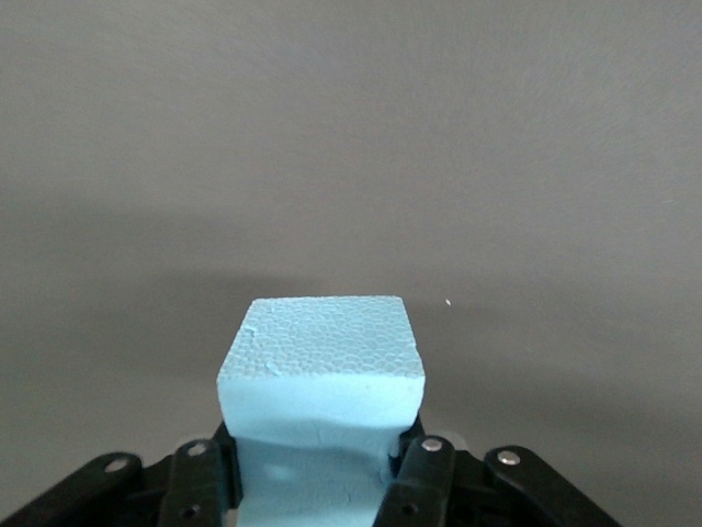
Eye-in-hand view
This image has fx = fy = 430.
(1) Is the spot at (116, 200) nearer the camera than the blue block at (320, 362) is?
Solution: no
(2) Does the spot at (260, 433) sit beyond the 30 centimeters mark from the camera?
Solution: no
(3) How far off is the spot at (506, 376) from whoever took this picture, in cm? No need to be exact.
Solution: Roughly 27 centimeters.
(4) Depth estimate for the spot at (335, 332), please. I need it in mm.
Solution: Roughly 138 millimeters from the viewpoint.
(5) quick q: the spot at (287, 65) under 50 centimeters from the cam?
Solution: yes
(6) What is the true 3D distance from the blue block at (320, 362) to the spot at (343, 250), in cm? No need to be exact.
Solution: 14 centimeters
